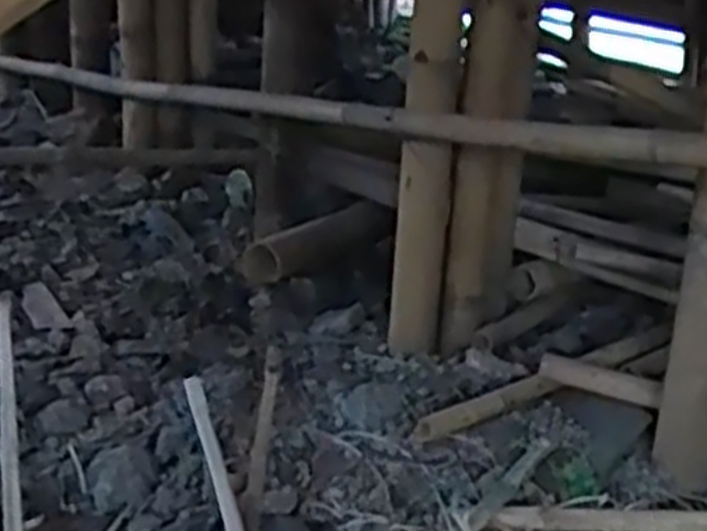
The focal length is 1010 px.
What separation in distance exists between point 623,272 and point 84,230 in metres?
1.158

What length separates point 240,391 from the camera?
1603mm

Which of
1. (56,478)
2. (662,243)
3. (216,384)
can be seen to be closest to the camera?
(56,478)

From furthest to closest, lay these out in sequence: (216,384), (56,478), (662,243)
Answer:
1. (662,243)
2. (216,384)
3. (56,478)

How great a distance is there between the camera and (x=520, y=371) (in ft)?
5.488

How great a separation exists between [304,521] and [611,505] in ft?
1.382

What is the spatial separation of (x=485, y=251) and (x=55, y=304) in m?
0.792

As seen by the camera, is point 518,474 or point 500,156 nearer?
point 518,474

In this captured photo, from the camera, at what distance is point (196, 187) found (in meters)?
2.378

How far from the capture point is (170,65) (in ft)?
8.582

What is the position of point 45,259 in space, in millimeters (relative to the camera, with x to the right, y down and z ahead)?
(-612, -13, 2100)

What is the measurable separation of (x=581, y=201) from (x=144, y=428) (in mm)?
1240

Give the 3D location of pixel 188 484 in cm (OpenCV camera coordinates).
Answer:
(-21.3, 28.4, 136.4)

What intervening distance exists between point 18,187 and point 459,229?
4.456 feet

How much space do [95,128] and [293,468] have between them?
159.5 cm

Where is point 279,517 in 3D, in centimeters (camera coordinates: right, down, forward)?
(-8.9, 31.0, 128.0)

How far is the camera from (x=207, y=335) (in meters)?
1.782

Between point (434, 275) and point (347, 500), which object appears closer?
point (347, 500)

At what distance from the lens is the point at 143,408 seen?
4.946 ft

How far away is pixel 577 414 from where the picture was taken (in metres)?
1.557

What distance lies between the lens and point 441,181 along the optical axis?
163.0 cm

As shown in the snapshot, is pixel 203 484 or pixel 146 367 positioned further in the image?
pixel 146 367

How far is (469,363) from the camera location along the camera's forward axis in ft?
5.531
